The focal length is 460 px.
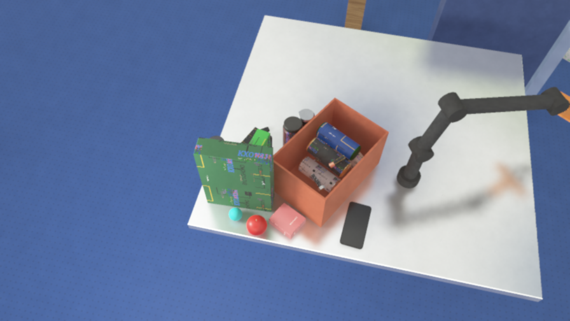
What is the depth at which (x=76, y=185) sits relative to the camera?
2393mm

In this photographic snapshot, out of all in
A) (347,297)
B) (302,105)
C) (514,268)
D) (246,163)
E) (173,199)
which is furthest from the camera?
(173,199)

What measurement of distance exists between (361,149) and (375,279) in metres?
0.895

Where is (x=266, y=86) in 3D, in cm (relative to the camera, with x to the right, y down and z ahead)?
(-6.6, -26.8, 165.1)

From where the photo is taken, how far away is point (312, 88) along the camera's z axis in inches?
64.80

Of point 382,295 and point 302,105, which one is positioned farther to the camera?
point 382,295

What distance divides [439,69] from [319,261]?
1034 millimetres

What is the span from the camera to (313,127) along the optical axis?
1.395 meters

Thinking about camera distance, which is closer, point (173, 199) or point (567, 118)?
point (567, 118)

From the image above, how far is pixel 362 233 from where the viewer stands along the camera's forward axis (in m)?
1.332

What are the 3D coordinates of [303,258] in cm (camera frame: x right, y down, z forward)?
(9.0, 46.8, 218.5)

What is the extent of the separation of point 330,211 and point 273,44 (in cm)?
76.4

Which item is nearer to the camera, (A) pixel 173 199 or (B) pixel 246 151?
(B) pixel 246 151

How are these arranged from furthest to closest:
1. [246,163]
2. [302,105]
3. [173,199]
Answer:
[173,199] > [302,105] > [246,163]

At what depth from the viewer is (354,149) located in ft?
4.310

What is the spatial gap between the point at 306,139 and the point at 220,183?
0.306 metres

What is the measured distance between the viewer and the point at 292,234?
131.2 centimetres

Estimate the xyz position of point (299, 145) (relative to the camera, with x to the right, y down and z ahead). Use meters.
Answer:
(0.043, -0.045, 1.385)

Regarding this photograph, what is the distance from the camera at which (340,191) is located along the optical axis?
1.277 m

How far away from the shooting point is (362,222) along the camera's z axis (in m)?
1.351

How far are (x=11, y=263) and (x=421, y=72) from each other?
203.1 cm

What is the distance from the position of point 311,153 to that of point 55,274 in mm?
1494

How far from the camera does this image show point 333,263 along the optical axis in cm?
217.3
